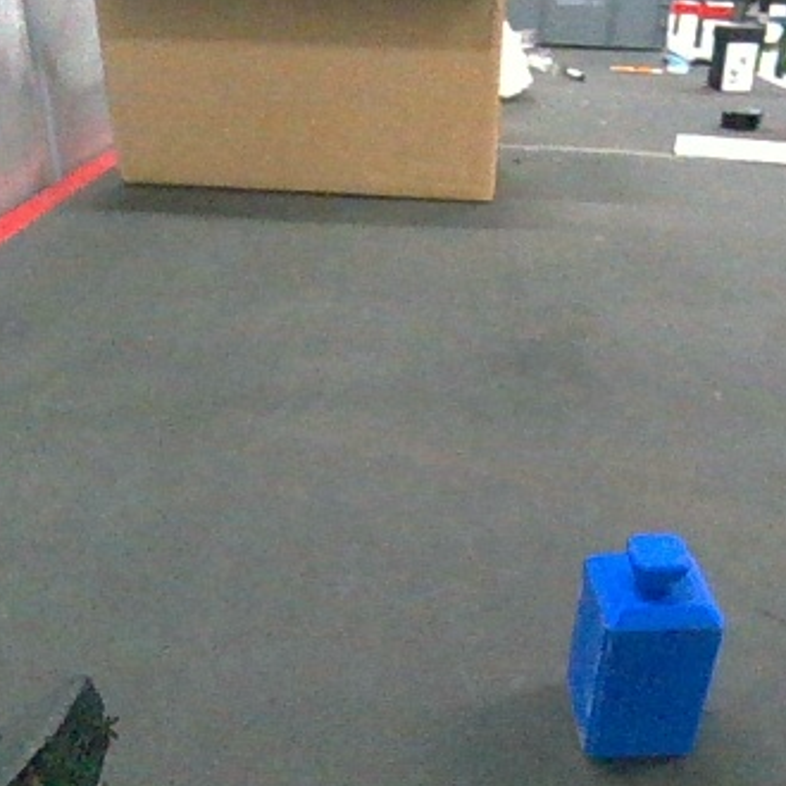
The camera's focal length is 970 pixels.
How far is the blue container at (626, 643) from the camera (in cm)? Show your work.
True size ≈ 5.6 cm
Endpoints: (575, 636), (716, 658)
Size in pixels = √((716 - 575)² + (658 - 636)²) = 143 px
Depth = focal length × true size / size in pixels = 970 × 5.6 / 143 = 38.0 cm
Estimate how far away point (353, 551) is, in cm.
51.5
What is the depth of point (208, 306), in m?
0.84
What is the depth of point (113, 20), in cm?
108.3
